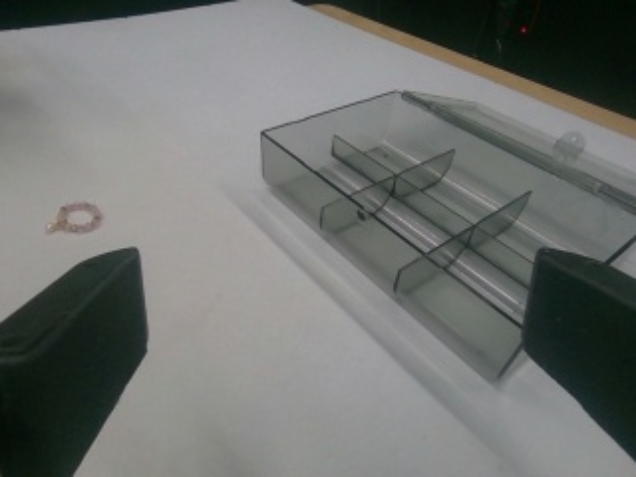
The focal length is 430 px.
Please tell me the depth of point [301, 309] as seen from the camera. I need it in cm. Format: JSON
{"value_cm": 22.1}

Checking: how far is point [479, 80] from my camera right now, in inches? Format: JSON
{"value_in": 18.5}

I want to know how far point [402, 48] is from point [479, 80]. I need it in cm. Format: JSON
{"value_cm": 11.2}

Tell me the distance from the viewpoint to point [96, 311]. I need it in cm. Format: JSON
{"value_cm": 6.8}

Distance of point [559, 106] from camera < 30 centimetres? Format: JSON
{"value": false}

